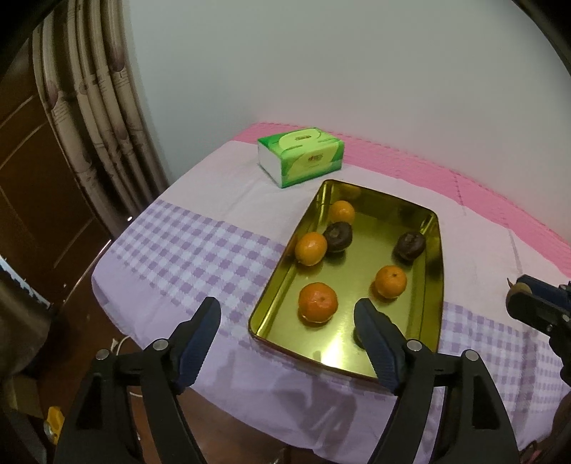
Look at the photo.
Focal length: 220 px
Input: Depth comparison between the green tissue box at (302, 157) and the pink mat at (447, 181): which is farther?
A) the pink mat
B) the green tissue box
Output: A
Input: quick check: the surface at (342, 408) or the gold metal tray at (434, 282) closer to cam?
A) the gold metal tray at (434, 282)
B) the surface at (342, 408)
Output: B
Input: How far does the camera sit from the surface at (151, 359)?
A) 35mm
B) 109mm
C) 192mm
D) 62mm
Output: D
